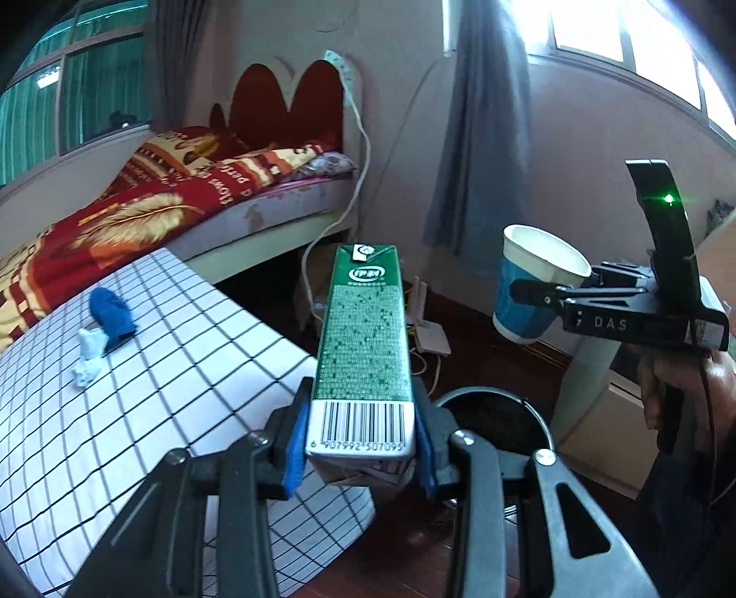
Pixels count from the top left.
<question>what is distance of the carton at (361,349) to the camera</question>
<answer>4.4 in</answer>
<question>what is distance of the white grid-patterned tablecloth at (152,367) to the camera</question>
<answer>8.9 in</answer>
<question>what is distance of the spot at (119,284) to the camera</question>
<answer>14.7 in</answer>
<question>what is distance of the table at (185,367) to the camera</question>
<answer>9.0 in</answer>
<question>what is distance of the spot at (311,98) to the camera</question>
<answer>34.2 in</answer>
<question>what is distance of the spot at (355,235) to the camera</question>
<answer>43.8 in</answer>
